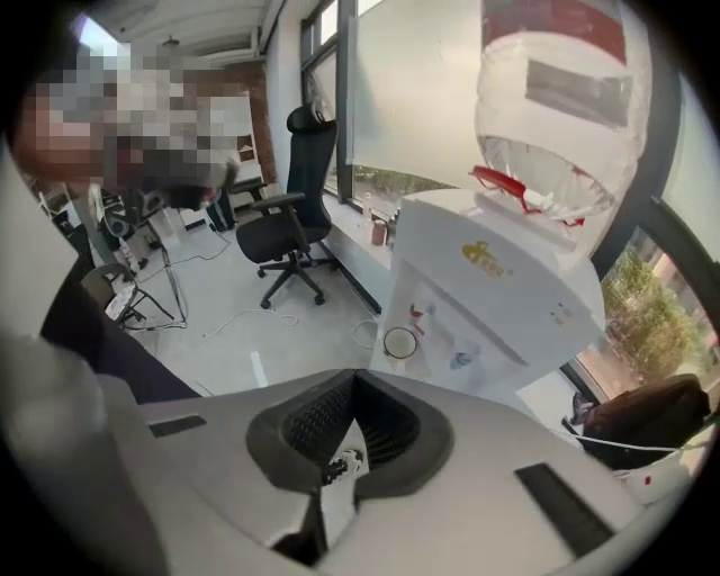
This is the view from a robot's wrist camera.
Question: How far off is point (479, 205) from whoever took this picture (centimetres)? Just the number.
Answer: 19.6

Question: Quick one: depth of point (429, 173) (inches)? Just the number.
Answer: 32.4

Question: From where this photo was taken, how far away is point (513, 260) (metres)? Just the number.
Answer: 0.137

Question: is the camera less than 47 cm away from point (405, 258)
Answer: Yes

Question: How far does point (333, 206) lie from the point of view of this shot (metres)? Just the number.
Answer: 1.514

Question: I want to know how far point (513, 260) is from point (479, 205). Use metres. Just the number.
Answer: 0.105

